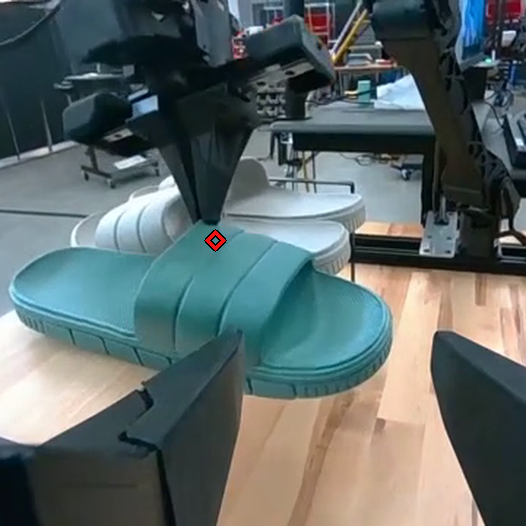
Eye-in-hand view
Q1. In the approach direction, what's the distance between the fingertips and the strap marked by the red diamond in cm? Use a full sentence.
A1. Counting only the direction the gripper points, the strap marked by the red diamond is ahead of the jaw tips by 17.9 centimeters.

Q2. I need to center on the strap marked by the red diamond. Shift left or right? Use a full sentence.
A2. For alignment with the strap marked by the red diamond, the direction of travel is left.

